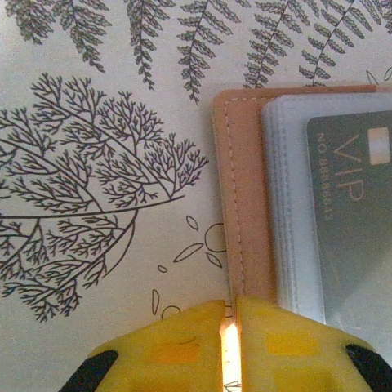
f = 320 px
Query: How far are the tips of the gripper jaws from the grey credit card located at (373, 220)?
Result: 5.2 cm.
